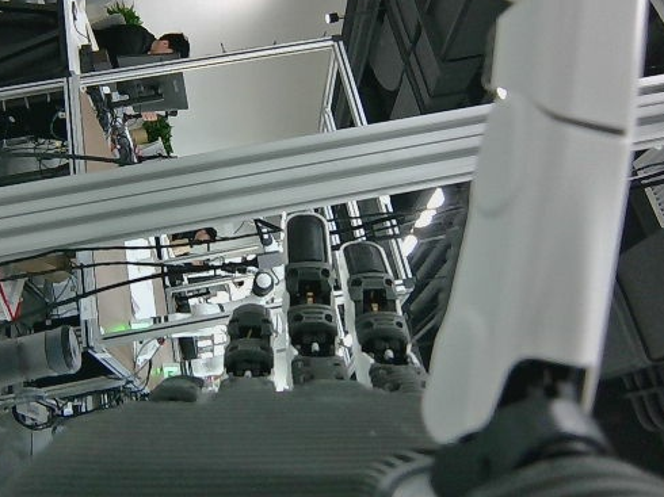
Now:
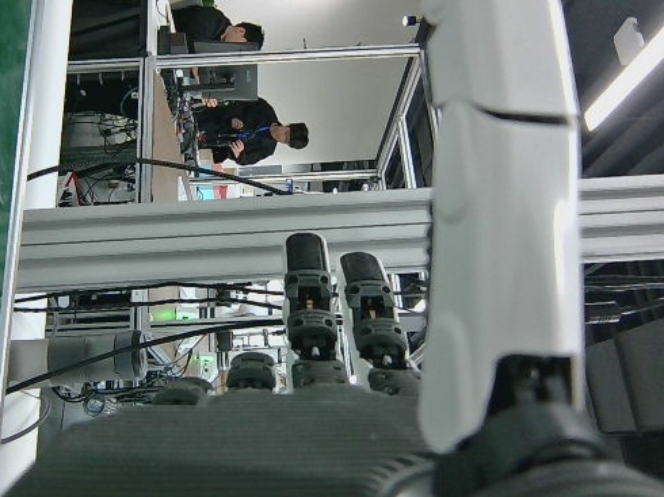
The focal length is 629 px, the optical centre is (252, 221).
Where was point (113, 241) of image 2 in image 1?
out of view
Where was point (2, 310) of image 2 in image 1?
out of view
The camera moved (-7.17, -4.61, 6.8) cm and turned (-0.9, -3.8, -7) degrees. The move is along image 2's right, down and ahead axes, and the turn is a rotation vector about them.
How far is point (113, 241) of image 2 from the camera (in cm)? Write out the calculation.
In image 1: out of view, so can't triangulate
Depth by eye ≈ 47.4 cm
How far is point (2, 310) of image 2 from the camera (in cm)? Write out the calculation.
In image 1: out of view, so can't triangulate
Depth by eye ≈ 32.6 cm
